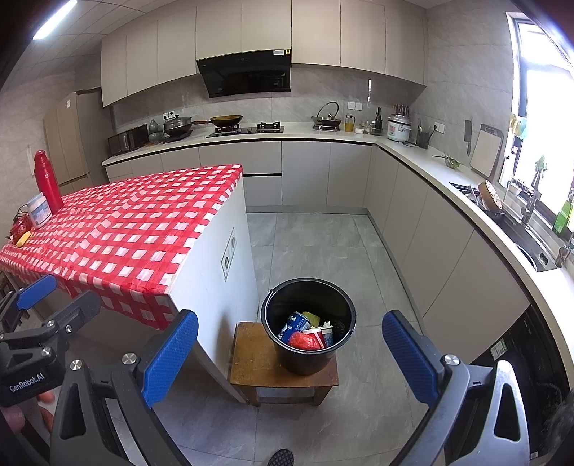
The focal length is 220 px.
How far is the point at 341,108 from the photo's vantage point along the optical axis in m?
2.092

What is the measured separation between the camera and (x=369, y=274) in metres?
1.549

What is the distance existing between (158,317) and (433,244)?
127.0 cm

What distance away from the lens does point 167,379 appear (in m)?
0.071

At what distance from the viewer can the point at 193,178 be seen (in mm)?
785

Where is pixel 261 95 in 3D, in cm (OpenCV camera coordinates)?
(-27.1, -147.0, 202.9)

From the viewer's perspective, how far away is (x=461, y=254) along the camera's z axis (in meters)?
0.798

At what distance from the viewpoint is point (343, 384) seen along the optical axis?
901mm

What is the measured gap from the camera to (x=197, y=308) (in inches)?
17.48

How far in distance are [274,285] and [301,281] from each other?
886 mm

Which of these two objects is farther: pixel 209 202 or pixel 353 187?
pixel 353 187

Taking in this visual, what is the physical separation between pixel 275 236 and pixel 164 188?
1272 millimetres

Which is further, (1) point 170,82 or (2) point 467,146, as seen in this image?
(1) point 170,82

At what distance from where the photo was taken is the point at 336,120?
1.944 meters

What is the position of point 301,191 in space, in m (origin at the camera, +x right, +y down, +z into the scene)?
(0.142, -0.397, 2.103)

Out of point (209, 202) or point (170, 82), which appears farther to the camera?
point (170, 82)

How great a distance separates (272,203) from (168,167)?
1.129m

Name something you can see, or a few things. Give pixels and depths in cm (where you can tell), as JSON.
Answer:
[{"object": "red-and-white carton", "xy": [319, 336], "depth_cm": 53.7}, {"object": "white tub", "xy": [38, 214]}, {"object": "red flask", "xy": [47, 180]}, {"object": "counter", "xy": [143, 223], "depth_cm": 52.3}, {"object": "low wooden stool", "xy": [258, 363], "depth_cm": 63.3}, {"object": "blue can", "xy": [294, 325], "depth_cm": 56.6}]
